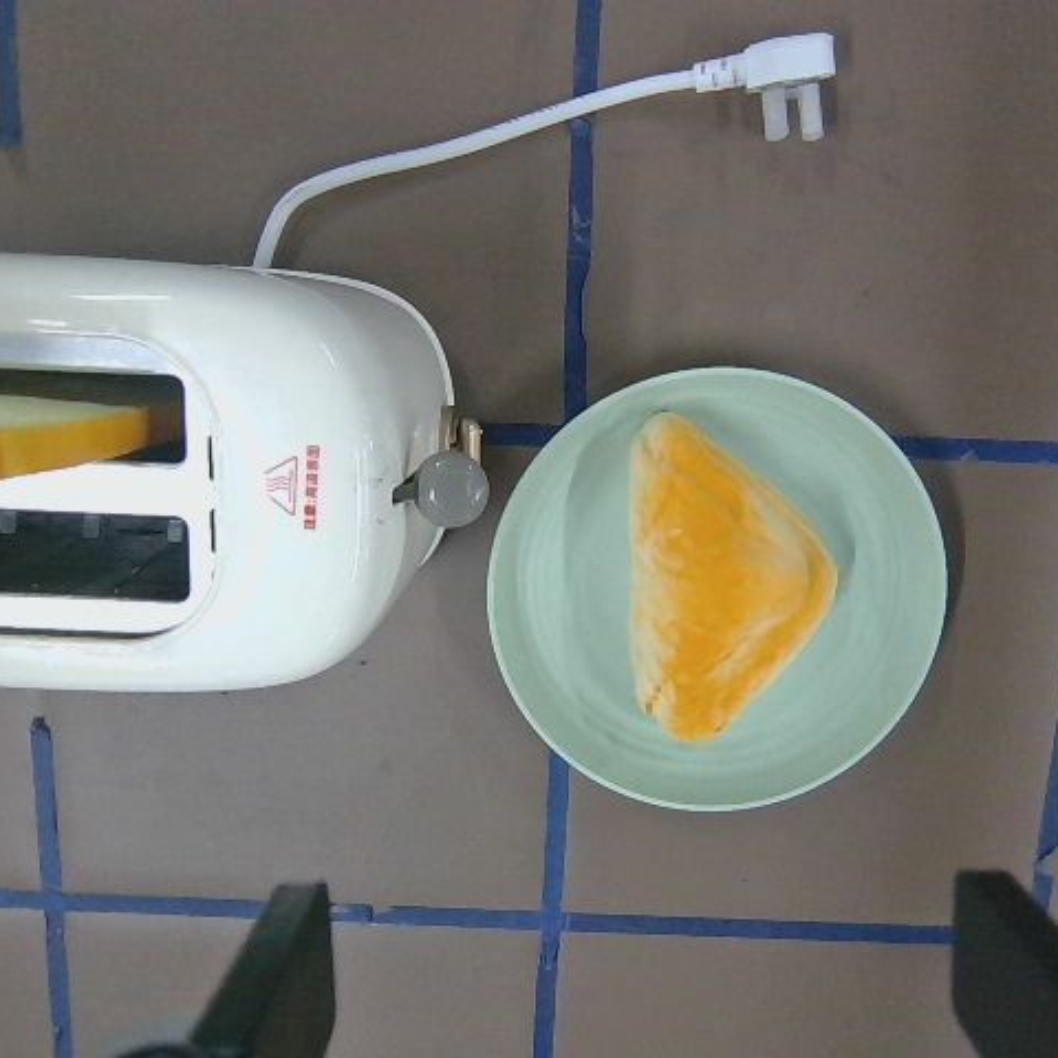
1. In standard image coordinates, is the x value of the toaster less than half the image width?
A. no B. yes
B
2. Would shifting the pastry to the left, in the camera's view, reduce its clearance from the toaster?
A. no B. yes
B
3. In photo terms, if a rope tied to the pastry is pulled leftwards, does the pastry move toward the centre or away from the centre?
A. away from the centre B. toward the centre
B
